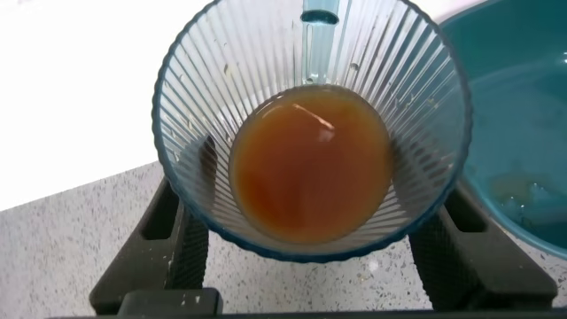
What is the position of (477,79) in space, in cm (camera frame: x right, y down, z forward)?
(19.9, -7.9, 28.2)

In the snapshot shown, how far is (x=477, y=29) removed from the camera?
24.5 centimetres

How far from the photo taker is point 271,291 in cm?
28.1

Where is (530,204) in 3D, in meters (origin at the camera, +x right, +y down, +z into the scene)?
(0.215, 0.039, 0.242)

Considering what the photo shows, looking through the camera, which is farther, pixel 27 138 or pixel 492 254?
pixel 27 138

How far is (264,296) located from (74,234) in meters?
0.28

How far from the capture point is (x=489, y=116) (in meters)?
0.28

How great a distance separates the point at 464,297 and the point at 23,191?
0.56m

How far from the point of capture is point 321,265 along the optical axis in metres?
0.28

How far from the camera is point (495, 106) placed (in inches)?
10.94

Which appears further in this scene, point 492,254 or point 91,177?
point 91,177

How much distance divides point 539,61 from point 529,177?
0.12 meters

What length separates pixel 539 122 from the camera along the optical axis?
0.858 feet

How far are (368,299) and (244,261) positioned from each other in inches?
4.97

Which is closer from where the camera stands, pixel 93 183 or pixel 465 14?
pixel 465 14

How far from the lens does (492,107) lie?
279mm

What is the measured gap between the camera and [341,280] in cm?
26.7

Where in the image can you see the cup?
(425, 115)
